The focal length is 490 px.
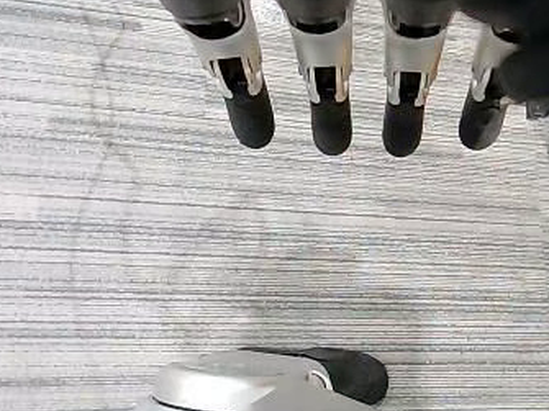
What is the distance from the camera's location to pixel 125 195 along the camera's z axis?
598mm

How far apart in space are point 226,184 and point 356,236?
16.8 cm

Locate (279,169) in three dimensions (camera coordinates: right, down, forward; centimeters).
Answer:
(0.8, -4.3, 62.0)

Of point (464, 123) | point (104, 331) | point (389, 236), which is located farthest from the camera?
point (389, 236)

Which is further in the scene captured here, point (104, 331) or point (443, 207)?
point (443, 207)

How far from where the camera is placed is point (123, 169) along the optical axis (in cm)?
60.7

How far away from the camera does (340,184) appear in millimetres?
621

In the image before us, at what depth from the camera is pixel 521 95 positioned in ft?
0.22

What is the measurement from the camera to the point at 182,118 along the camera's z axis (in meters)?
0.63

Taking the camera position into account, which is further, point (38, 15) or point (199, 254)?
point (38, 15)

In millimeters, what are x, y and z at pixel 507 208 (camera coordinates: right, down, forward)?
(313, 4, 630)

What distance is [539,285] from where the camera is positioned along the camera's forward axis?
60.5 centimetres

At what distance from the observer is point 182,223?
0.59m

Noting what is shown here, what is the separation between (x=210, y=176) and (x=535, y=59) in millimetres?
562

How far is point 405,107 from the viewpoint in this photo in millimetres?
171

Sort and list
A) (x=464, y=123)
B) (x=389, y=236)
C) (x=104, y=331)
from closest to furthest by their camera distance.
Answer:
(x=464, y=123)
(x=104, y=331)
(x=389, y=236)

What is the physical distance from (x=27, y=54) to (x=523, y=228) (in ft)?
2.10

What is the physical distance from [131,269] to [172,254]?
0.147ft

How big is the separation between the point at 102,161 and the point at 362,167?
304 millimetres

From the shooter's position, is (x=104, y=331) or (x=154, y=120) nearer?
(x=104, y=331)

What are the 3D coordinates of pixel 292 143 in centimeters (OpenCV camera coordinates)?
(2.5, -7.7, 62.9)

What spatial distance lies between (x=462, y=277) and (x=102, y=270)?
423 millimetres

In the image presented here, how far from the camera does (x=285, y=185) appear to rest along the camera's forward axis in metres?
0.61
